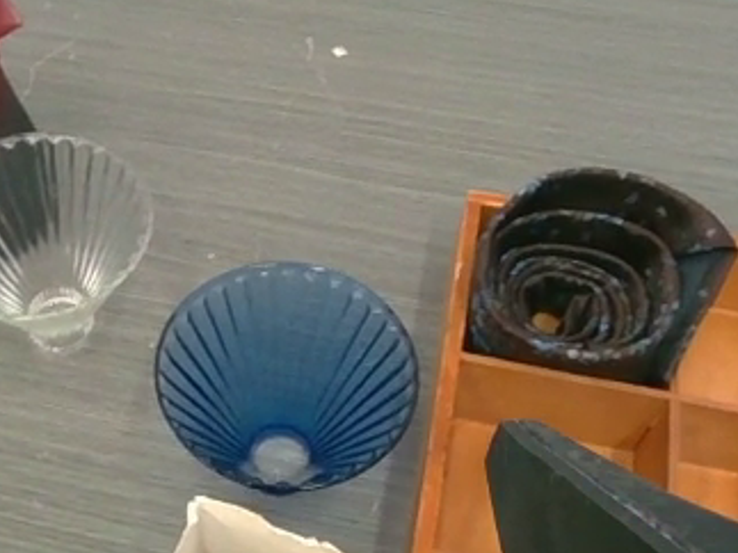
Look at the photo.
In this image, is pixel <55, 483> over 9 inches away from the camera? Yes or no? Yes.
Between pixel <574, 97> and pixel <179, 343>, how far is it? 11.8 inches.
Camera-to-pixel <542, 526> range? 5.2 inches.
